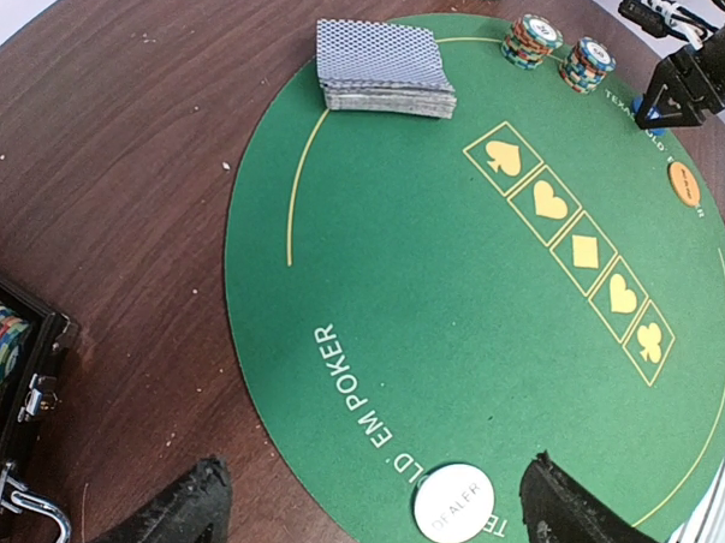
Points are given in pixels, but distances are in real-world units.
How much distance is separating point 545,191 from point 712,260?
21.9 centimetres

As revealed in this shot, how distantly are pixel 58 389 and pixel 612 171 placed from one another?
42.9 centimetres

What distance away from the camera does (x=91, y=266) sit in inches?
7.85

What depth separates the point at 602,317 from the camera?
9.77 inches

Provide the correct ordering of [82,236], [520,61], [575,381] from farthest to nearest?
[520,61] → [575,381] → [82,236]

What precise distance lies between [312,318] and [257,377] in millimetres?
42

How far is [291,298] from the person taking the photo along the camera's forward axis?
214 mm

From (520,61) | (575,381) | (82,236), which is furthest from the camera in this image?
(520,61)

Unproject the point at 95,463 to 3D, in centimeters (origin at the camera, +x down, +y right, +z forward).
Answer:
(10.2, -14.4, 16.9)

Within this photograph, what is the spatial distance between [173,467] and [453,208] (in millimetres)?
222

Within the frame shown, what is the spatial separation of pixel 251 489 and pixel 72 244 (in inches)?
6.85

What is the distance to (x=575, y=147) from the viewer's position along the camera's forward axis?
29.2 cm

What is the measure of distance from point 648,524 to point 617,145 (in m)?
0.320

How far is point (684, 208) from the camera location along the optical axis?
30.6 cm

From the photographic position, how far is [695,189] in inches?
12.39

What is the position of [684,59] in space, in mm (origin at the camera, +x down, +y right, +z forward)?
(-184, 274, 237)

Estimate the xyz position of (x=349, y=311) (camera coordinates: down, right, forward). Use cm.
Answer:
(2.2, -0.7, 21.8)

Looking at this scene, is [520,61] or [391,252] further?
[520,61]

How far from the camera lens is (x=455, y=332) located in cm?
22.5

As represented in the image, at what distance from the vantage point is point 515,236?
0.828ft

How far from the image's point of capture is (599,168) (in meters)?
0.291

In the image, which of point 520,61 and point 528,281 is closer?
point 528,281

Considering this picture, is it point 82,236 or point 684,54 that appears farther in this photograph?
point 684,54
